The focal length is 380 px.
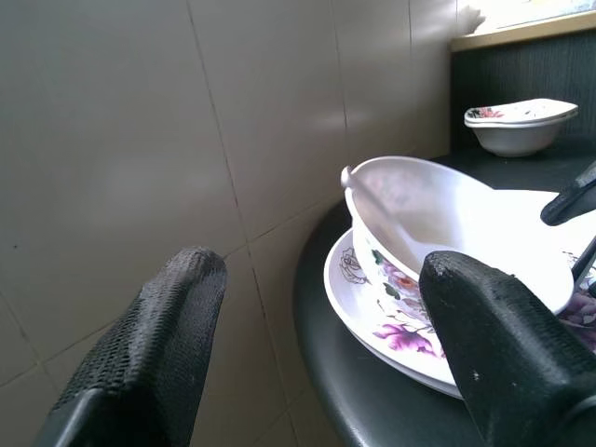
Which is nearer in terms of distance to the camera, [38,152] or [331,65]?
[38,152]

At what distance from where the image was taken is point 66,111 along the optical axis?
0.247 metres

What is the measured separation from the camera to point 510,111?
0.603 metres

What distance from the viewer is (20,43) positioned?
22.4cm

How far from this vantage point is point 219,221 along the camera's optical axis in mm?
361

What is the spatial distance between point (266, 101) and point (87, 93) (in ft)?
0.563

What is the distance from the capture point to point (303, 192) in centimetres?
44.5

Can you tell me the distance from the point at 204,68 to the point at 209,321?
290 mm

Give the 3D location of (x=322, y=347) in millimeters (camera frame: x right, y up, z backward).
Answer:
(14, -82, -250)

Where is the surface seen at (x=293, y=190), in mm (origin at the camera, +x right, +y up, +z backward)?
(-8, 37, -433)

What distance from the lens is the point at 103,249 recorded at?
0.919ft

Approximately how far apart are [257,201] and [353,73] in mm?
223

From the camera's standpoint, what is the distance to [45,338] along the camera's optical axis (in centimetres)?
26.0

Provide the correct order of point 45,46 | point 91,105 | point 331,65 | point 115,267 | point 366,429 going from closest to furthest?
1. point 366,429
2. point 45,46
3. point 91,105
4. point 115,267
5. point 331,65

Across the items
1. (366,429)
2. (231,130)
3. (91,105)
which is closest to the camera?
(366,429)

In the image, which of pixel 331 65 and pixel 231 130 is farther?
pixel 331 65

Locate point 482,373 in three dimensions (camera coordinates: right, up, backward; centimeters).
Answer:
(3.5, -2.9, -7.3)

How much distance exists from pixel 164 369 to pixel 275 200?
355 millimetres

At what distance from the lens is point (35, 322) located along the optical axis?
25.4cm

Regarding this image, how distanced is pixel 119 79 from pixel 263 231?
198 mm

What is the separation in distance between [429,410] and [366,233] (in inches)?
3.79

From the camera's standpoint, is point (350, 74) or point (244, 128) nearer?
point (244, 128)

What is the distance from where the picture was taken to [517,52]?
661 mm
